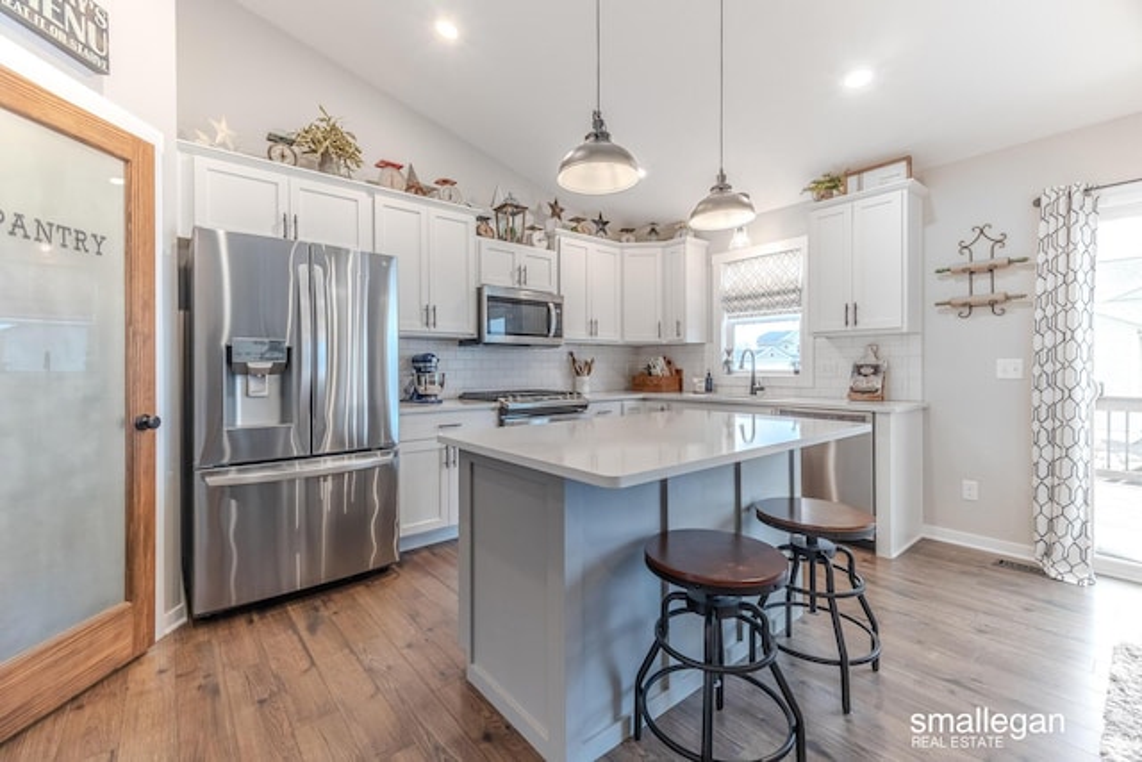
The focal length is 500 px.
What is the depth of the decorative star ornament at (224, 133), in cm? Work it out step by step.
Edges: (225, 117), (225, 149)
Real size: about 18.4 cm
Apparent size = 149 - 117 = 32 px
Depth = focal length * real size / apparent size = 500 * 18.4 / 32 = 287.5 cm
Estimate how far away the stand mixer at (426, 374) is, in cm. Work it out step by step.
Edges: (428, 352), (428, 402)
Real size: about 36.3 cm
Apparent size = 402 - 352 = 50 px
Depth = focal length * real size / apparent size = 500 * 36.3 / 50 = 363.0 cm
